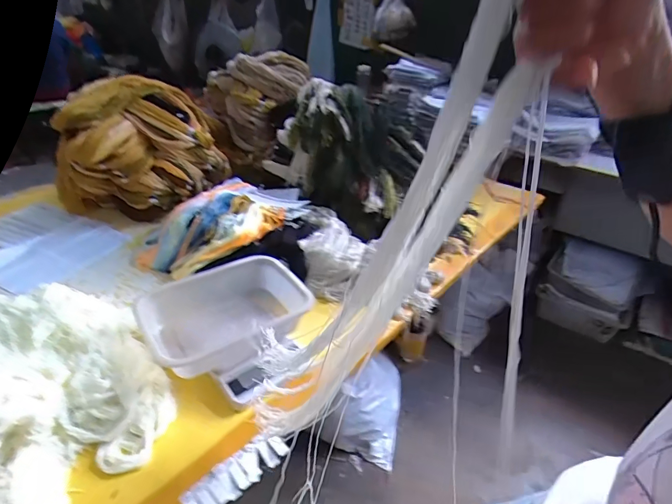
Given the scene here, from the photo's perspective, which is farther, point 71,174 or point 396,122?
point 396,122

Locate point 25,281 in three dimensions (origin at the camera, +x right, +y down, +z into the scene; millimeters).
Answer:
(-731, 70, 965)

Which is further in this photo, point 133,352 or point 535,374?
point 535,374

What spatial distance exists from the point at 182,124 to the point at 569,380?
69.21 inches

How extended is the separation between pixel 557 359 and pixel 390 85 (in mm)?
1813

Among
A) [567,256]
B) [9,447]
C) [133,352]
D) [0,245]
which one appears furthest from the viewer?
[567,256]

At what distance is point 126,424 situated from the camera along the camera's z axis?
60.9cm

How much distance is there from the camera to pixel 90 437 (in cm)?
60.0

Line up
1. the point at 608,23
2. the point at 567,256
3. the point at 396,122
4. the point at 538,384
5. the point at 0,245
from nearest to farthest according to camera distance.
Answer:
the point at 608,23, the point at 0,245, the point at 396,122, the point at 538,384, the point at 567,256

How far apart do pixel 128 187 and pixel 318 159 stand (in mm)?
535

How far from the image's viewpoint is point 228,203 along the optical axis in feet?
3.454

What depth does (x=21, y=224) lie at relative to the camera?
1.169m

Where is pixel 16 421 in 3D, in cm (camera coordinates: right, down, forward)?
(-44.9, 23.8, 57.5)

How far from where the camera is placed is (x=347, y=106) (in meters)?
1.251

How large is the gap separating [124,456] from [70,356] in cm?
21.1

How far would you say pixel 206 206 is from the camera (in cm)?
102.8

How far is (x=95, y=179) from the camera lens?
1157mm

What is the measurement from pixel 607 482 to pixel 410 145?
3.382ft

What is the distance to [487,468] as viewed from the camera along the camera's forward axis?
1.346 m

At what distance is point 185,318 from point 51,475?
291 millimetres

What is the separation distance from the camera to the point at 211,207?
102.7cm

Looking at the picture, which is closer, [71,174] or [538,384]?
[71,174]

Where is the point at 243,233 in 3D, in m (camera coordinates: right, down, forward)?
(-0.219, -0.043, 0.968)
